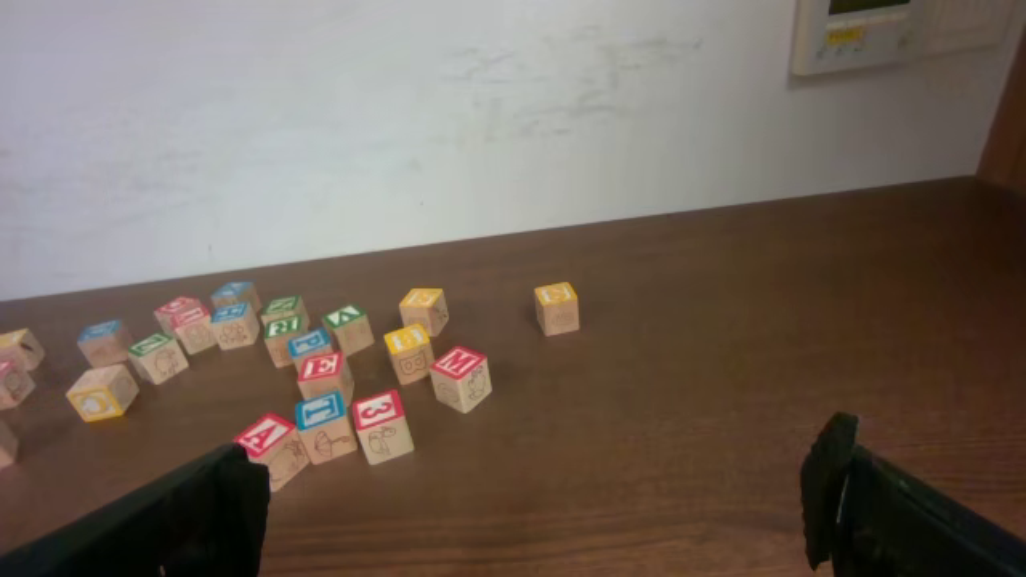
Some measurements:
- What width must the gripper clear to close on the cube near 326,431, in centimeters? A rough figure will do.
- 3 centimeters, roughly.
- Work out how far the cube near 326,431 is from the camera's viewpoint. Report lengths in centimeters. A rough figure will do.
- 33 centimeters or so.
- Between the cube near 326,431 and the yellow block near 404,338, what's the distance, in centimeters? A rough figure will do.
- 10 centimeters
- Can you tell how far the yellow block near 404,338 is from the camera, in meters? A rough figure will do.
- The depth is 0.40 meters.
